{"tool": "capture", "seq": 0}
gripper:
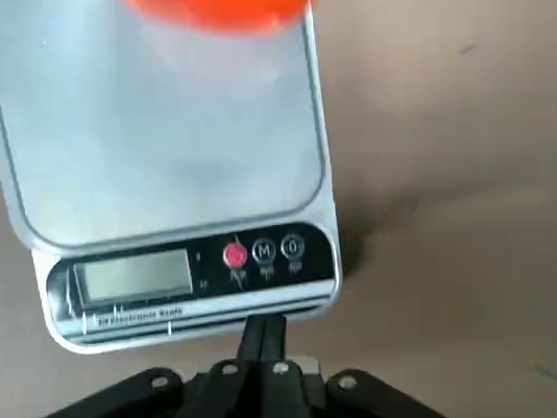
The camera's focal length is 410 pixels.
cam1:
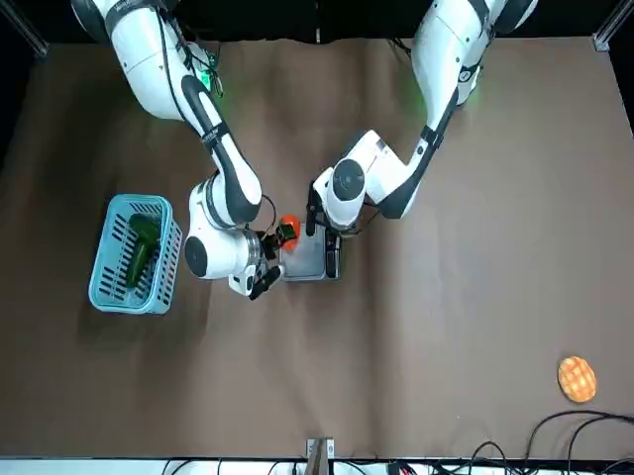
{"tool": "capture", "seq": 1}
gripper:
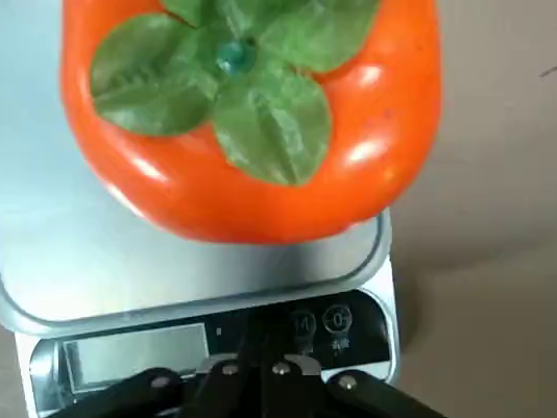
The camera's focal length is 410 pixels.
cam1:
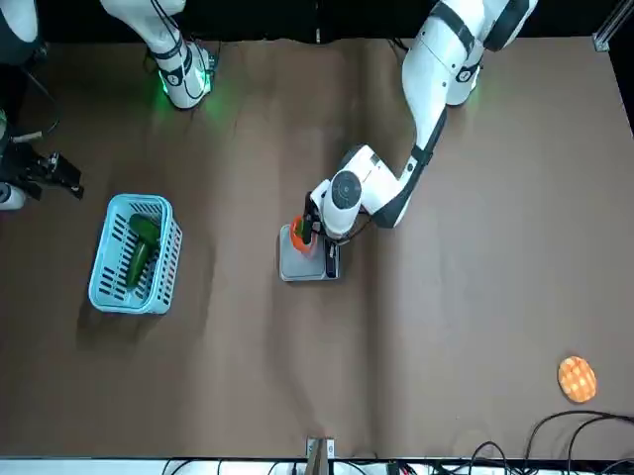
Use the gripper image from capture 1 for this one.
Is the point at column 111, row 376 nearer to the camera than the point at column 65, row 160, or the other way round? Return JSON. {"result": "point at column 65, row 160"}
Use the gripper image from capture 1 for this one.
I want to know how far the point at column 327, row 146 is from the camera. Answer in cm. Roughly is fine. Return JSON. {"result_cm": 7}
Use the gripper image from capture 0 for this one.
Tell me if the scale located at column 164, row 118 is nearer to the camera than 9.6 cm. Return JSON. {"result": false}
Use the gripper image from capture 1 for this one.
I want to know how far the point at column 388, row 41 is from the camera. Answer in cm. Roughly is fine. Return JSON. {"result_cm": 7}
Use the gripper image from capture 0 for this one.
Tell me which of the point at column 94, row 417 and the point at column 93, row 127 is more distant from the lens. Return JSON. {"result": "point at column 93, row 127"}
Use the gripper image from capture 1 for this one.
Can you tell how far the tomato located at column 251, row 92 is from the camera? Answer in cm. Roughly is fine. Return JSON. {"result_cm": 7}
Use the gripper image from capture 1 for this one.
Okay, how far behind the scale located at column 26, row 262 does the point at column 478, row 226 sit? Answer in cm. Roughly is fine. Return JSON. {"result_cm": 4}
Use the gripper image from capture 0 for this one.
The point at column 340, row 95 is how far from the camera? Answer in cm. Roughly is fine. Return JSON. {"result_cm": 22}
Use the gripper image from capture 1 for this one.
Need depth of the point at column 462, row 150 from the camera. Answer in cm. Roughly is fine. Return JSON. {"result_cm": 18}
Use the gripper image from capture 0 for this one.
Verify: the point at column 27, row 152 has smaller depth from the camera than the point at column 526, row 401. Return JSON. {"result": true}
